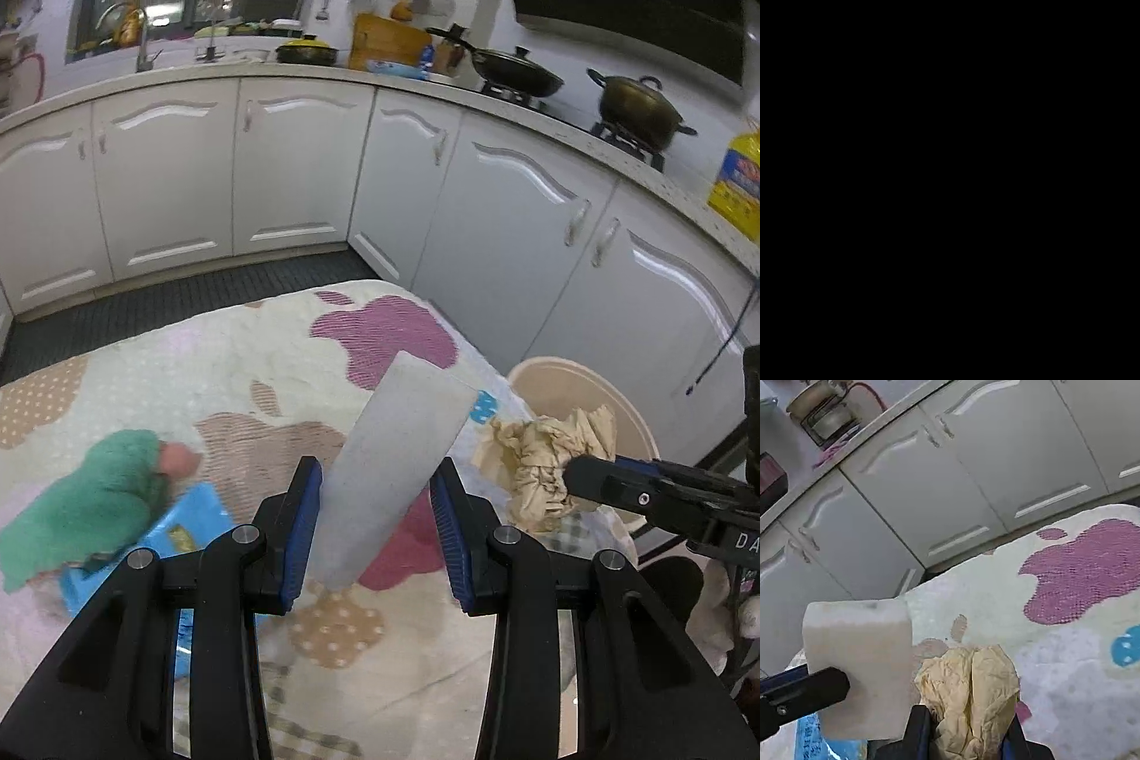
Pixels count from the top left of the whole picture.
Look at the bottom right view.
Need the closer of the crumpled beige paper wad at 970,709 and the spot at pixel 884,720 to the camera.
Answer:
crumpled beige paper wad at 970,709
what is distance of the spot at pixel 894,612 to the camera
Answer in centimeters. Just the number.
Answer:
17.4
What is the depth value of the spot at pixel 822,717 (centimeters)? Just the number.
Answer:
17.7
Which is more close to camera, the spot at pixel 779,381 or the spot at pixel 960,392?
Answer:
spot at pixel 960,392
